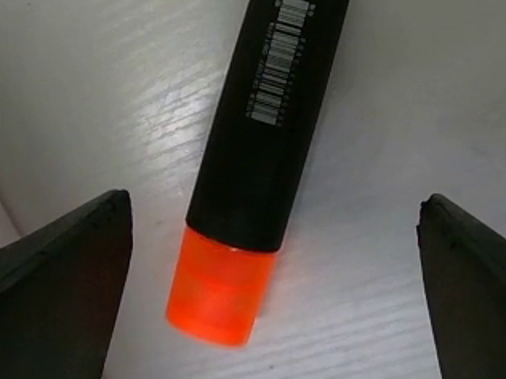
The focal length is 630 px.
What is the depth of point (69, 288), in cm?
11.1
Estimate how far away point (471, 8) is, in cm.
16.0
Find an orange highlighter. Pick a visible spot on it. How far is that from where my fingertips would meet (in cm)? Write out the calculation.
Where the fingertips would meet: pixel (272, 209), depth ≈ 14.9 cm
Orange highlighter: pixel (277, 75), depth ≈ 15.7 cm
Ahead = object depth - fingertip depth = 15.7 - 14.9 = 0.8 cm
Right of the fingertips ≈ 0.1 cm
Down from the fingertips ≈ -3.2 cm
Distance = √(ahead² + right² + down²) = √(0.8² + 0.1² + (-3.2)²) = 3.3 cm
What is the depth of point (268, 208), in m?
0.17
